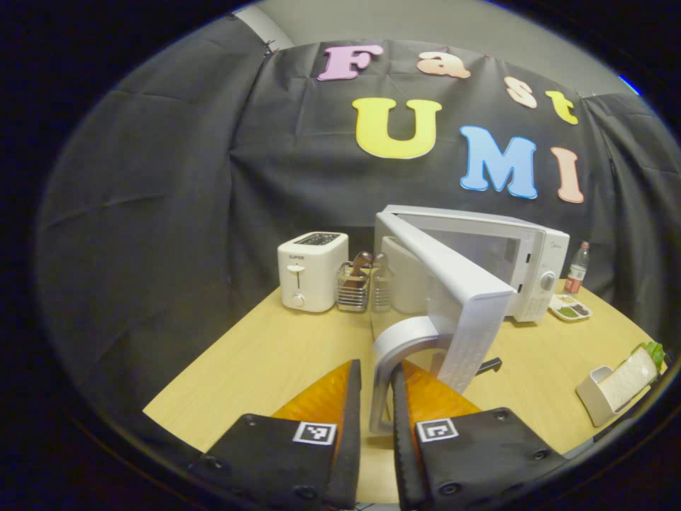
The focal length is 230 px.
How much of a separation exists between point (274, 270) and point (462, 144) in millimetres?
990

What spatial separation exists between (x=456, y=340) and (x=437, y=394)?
0.036 metres

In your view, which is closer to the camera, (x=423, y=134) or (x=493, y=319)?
(x=493, y=319)

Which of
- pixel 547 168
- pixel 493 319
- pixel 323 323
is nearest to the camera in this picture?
pixel 493 319

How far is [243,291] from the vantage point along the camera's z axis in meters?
1.009

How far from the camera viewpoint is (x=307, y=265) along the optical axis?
51.7 centimetres

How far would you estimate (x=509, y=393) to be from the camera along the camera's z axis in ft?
0.763

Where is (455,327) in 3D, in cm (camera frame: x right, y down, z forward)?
(5.9, 4.3, 10.1)

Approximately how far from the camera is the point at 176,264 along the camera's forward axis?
0.639m

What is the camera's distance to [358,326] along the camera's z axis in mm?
509

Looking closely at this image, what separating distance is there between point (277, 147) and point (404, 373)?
0.947 metres

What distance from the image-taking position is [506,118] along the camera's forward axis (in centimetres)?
62.9

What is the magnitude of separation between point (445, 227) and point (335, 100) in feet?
2.623

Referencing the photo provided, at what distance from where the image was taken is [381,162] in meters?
0.781

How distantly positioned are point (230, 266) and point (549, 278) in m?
1.135

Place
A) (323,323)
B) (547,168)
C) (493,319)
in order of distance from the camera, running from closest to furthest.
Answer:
1. (493,319)
2. (323,323)
3. (547,168)

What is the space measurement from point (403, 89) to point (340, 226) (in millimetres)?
759

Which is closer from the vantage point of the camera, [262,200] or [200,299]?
[200,299]

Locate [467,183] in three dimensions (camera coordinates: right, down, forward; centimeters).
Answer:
(48.6, -32.5, 74.1)

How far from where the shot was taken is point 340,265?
1.997ft

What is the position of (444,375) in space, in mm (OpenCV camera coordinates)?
(62, 84, 111)

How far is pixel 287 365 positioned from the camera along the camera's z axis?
14.78 inches
